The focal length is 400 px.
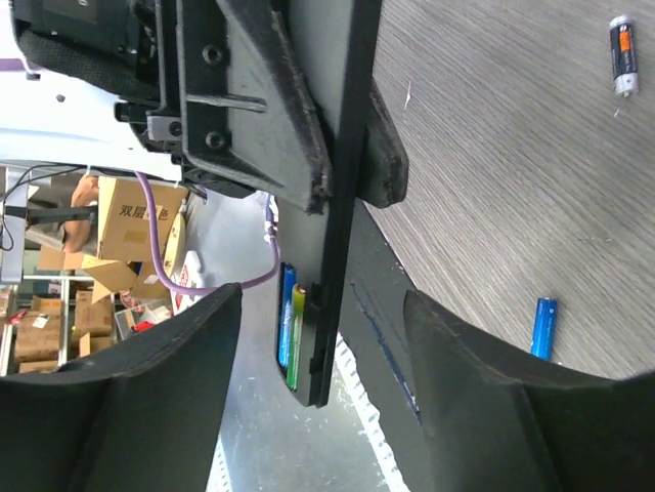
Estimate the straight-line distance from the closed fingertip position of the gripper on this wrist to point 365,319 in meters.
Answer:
0.228

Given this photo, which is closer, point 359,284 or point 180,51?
point 180,51

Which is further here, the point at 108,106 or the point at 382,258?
the point at 382,258

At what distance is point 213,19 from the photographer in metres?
0.138

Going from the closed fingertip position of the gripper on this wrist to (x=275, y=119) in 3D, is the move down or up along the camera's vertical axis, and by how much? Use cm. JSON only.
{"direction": "up", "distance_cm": 5.2}

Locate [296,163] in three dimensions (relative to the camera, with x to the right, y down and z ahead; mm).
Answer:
(-8, -21, 102)

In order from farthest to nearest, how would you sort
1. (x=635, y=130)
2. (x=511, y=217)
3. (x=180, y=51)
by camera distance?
1. (x=511, y=217)
2. (x=635, y=130)
3. (x=180, y=51)

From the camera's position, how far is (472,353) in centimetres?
8.4

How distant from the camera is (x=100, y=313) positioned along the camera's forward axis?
3376 millimetres

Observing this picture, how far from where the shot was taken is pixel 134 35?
19.6 cm

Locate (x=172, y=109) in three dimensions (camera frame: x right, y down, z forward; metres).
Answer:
(-0.063, -0.055, 0.160)

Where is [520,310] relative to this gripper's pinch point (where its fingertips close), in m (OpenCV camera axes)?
(0.124, 0.023, 0.103)

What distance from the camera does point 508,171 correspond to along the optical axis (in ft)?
0.873

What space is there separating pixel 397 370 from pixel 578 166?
0.664 feet

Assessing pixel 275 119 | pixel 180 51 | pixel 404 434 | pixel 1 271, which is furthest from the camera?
pixel 1 271

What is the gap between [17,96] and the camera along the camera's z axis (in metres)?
0.254

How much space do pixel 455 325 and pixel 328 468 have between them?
1.180 feet

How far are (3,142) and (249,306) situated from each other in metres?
0.340

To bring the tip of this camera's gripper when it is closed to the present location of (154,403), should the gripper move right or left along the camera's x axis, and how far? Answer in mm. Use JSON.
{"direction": "left", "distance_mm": 30}

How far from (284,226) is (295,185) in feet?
0.121

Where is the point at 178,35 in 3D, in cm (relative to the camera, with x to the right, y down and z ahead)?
(-5.2, -7.3, 13.8)

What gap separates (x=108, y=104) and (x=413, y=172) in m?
0.231

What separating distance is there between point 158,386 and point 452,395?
2.46 inches

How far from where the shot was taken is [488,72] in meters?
0.283

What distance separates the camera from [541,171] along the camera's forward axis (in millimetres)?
247

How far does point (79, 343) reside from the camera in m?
3.235
